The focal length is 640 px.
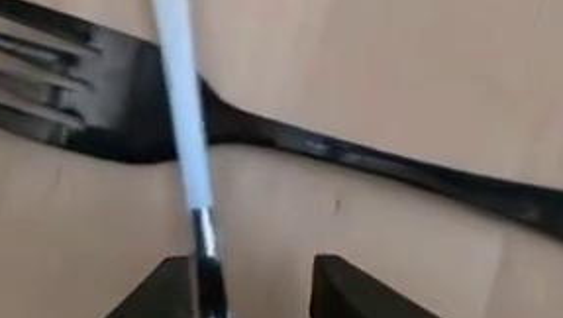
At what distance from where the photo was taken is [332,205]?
0.404ft

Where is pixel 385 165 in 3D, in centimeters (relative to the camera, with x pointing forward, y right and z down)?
(12.5, 1.9, 0.1)

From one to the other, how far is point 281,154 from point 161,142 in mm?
23

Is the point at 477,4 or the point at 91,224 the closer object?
the point at 91,224

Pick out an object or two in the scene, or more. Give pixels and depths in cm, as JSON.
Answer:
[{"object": "dark fork", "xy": [348, 161], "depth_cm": 12.3}]

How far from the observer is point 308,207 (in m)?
0.122

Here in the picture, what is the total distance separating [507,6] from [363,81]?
0.034 metres

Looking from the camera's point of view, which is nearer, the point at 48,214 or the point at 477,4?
the point at 48,214

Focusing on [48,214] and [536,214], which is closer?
[48,214]

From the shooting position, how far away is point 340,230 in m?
0.123

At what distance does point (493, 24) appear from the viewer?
0.135 metres

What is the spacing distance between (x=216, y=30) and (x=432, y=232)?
5.7 centimetres

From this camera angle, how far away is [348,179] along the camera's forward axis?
0.408ft

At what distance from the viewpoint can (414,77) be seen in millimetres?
130

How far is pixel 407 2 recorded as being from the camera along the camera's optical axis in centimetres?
13.1

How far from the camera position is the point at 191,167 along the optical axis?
0.371 ft

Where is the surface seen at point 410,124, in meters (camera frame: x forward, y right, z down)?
(0.128, 0.024, -0.006)
